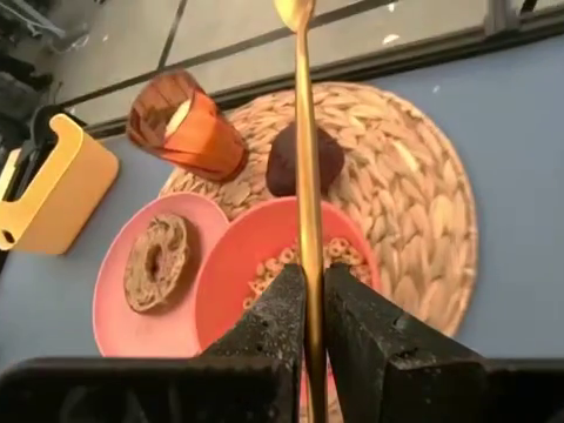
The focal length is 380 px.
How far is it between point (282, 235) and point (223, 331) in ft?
0.298

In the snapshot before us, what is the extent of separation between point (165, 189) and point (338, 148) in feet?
0.820

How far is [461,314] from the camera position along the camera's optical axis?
0.269 metres

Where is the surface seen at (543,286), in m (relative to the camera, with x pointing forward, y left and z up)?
(0.252, -0.173, -0.049)

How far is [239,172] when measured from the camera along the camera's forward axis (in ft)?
1.401

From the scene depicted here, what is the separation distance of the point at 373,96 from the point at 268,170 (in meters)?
0.129

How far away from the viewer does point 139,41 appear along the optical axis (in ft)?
8.550

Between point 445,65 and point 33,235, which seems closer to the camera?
point 445,65

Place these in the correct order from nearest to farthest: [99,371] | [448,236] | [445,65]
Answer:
[99,371] → [448,236] → [445,65]

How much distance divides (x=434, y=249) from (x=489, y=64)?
174 mm

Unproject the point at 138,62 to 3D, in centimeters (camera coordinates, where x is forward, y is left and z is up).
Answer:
(249.7, 96.5, 99.5)

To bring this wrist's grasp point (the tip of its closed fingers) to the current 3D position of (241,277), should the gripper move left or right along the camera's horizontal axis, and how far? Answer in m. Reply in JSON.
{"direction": "left", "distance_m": 0.042}

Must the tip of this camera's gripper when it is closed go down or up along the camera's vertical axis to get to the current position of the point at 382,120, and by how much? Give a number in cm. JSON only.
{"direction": "up", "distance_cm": 10.4}

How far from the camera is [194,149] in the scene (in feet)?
1.221

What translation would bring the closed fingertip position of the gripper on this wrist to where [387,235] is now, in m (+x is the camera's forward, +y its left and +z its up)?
(0.201, -0.078, -0.001)

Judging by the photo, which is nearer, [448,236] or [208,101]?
[448,236]

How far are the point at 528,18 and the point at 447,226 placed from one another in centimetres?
18.4

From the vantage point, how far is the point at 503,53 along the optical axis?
32.7 centimetres

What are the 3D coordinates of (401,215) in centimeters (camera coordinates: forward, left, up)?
(30.8, -9.6, -0.3)

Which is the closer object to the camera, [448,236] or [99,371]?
[99,371]

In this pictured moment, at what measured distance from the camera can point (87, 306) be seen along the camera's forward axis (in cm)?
49.3

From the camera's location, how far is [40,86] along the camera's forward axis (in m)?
3.054

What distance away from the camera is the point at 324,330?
0.306ft

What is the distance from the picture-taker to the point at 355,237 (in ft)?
0.869

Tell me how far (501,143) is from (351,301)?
0.922ft

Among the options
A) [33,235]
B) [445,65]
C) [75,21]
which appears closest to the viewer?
[445,65]

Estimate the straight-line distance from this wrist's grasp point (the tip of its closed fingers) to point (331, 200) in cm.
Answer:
24.4
